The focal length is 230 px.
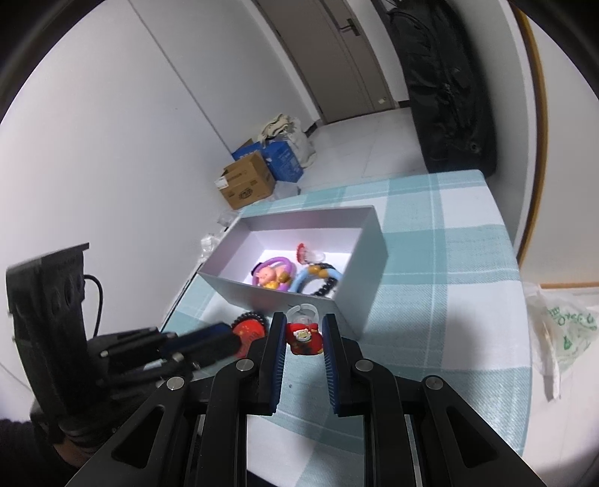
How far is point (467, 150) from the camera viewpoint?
0.304m

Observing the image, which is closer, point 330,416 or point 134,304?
point 330,416

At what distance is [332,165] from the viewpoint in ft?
4.745

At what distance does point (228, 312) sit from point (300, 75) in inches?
100.72

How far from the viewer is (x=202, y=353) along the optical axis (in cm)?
13.5

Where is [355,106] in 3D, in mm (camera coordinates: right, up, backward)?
(528, 1624, -2011)

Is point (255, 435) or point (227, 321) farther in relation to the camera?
point (227, 321)

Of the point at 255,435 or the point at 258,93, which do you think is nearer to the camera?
the point at 255,435

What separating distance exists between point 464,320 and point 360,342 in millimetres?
87

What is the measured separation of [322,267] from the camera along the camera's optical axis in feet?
0.762

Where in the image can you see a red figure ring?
(304,337)

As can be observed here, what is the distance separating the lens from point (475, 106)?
0.819 feet

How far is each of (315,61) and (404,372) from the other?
8.604 ft

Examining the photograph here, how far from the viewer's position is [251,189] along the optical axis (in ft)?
3.845

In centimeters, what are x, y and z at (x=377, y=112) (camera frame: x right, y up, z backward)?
(74.9, 151.2, -194.4)

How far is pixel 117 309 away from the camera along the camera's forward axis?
0.763 metres

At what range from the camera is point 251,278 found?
0.977 feet

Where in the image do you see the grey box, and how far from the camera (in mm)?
(371,262), 184 mm

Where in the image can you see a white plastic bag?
(562, 330)

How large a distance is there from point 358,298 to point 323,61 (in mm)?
2536
